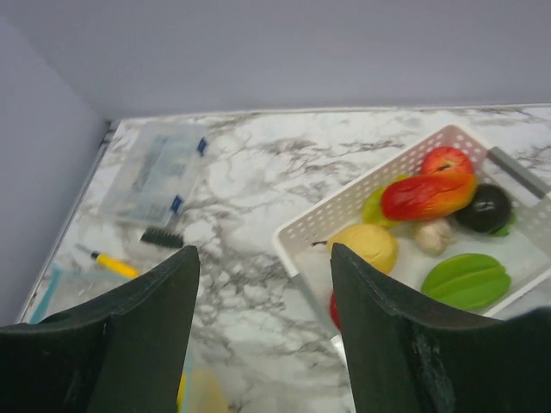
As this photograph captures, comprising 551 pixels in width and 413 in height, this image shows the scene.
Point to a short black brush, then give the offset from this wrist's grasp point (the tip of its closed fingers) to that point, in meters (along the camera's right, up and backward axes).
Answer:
(156, 237), offset (-0.193, -0.028, -0.405)

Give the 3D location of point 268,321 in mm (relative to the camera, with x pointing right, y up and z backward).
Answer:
(-13, -153, -457)

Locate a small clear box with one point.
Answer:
[155,172]

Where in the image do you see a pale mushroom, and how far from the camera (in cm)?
(430, 232), 41.6 cm

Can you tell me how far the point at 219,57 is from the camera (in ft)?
1.834

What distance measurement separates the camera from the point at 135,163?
615 millimetres

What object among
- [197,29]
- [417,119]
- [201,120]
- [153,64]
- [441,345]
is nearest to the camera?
[441,345]

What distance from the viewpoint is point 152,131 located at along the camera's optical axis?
0.638m

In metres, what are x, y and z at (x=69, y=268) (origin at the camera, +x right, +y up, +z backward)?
(-0.357, -0.102, -0.574)

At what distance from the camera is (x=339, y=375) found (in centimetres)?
40.7

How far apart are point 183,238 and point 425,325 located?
1.711 feet

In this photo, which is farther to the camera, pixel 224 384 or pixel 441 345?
pixel 224 384

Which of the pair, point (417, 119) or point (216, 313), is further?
point (417, 119)

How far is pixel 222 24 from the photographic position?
50.4cm

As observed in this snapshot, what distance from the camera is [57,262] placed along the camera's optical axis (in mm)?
587

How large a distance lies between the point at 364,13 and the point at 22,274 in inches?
27.62

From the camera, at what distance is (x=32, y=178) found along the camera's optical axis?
0.607m

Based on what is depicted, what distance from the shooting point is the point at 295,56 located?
20.95 inches

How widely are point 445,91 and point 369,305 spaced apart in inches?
22.02

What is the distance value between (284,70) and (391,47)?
0.557 feet
